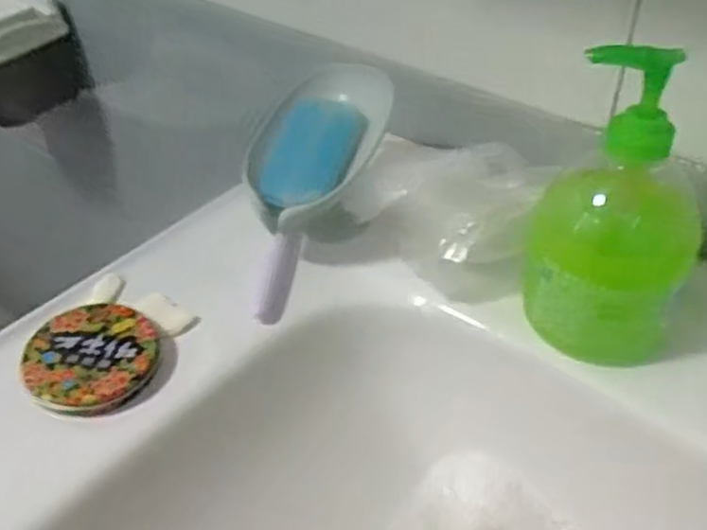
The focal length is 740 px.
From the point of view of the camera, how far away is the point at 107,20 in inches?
33.97

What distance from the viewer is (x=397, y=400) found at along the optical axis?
464 millimetres

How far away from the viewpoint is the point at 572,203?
15.36 inches

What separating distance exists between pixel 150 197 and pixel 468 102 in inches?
22.50

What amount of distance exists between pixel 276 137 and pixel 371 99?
0.213 feet

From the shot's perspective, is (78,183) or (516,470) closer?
(516,470)

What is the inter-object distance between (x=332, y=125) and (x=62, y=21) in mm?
445

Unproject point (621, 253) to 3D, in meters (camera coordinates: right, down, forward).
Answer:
(0.137, -0.006, 0.380)

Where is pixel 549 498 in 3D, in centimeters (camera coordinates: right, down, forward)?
(12.0, 14.3, 45.4)

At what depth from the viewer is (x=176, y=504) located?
393 millimetres

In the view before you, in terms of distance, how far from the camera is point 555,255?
15.27 inches

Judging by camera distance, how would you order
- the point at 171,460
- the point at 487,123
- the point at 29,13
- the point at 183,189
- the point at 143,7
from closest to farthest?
the point at 171,460 → the point at 487,123 → the point at 29,13 → the point at 143,7 → the point at 183,189

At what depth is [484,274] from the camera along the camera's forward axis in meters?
0.45

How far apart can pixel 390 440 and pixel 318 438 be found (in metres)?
0.05

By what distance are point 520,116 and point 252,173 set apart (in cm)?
18.6

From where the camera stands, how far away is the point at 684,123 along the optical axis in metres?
0.42

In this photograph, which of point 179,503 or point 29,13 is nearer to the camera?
point 179,503

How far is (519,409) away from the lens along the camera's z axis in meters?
0.46

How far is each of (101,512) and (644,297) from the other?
0.963 feet

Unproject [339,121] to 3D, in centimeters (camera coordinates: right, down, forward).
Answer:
(-0.9, -9.0, 46.6)

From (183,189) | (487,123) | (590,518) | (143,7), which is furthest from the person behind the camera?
(183,189)

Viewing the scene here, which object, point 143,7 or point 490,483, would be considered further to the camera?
point 143,7

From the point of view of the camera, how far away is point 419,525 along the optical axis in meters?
0.45
